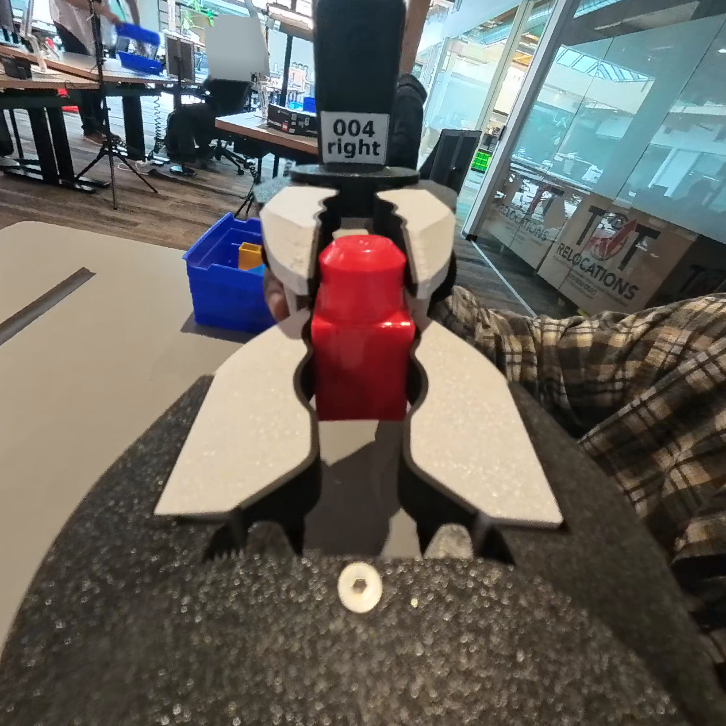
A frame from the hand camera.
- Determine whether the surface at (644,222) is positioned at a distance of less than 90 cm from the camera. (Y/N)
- N.
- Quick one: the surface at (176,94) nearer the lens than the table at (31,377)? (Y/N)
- N.
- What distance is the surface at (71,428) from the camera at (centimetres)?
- 34 cm.
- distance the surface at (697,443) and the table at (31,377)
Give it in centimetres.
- 63 cm.
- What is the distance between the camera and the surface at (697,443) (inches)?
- 12 in.
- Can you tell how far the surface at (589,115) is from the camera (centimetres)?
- 260 cm.
